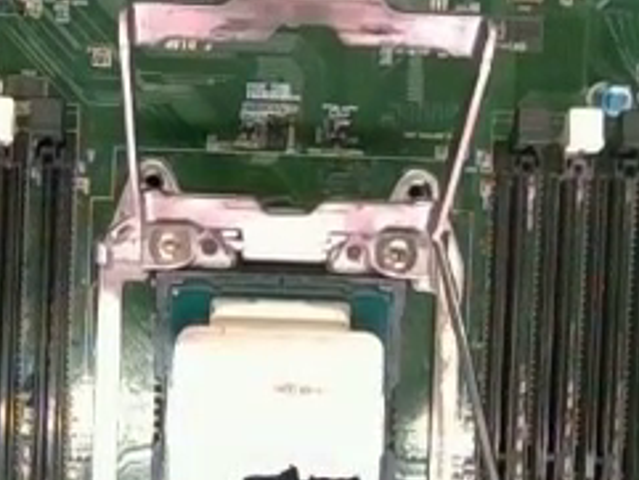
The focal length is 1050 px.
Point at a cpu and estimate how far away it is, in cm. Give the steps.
Position in the image: (271, 385)
Endpoints: (162, 418), (385, 424)
Size in pixels = √((385 − 162)² + (424 − 418)²) = 223 px
Actual size ≈ 4.6 cm
Depth = focal length × actual size ÷ size in pixels = 1050 × 4.6 ÷ 223 = 21.7 cm
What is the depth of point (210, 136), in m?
0.22
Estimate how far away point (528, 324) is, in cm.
22.1
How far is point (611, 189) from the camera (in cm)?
21.8
